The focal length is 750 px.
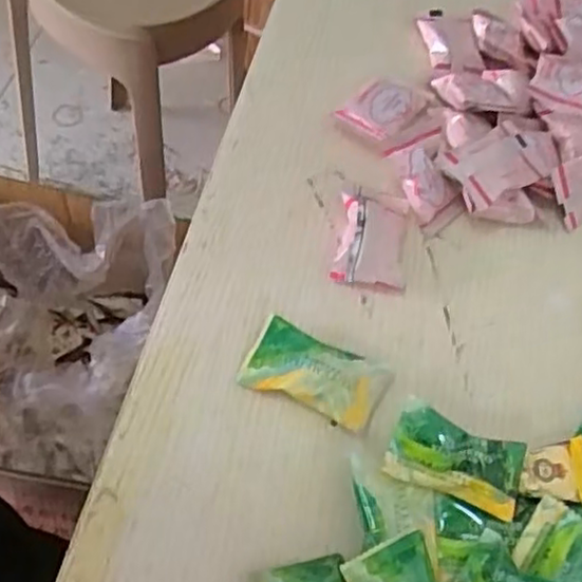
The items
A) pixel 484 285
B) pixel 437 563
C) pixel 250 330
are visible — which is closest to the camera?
pixel 437 563

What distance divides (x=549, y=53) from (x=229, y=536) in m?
0.37

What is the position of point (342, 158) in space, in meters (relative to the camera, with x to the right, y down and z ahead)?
(0.031, -0.079, 0.451)

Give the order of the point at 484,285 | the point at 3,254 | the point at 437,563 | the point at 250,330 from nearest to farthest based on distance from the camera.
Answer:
the point at 437,563 < the point at 250,330 < the point at 484,285 < the point at 3,254

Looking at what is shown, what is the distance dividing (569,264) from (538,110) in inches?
4.27

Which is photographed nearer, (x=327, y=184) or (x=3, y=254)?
(x=327, y=184)

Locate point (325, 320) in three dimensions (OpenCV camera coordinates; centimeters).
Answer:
(1.8, 1.5, 38.9)

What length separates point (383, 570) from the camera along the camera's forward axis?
311 millimetres

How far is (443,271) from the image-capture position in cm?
42.5

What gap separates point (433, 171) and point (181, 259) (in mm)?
152

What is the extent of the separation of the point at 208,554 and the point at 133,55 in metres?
0.77

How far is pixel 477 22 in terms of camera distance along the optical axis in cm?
52.3

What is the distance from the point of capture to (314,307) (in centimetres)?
39.3

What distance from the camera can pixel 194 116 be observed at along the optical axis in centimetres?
149.4

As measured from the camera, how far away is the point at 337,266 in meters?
0.40

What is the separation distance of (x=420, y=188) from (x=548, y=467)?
168mm

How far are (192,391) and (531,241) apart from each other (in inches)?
8.71

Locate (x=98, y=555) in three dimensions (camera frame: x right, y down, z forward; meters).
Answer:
(-0.082, 0.112, 0.316)

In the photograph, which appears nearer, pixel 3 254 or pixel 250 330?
pixel 250 330

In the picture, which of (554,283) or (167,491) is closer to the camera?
(167,491)

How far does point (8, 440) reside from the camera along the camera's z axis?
29.82 inches

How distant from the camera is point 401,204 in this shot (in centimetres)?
42.9

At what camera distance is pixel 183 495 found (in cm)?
33.3
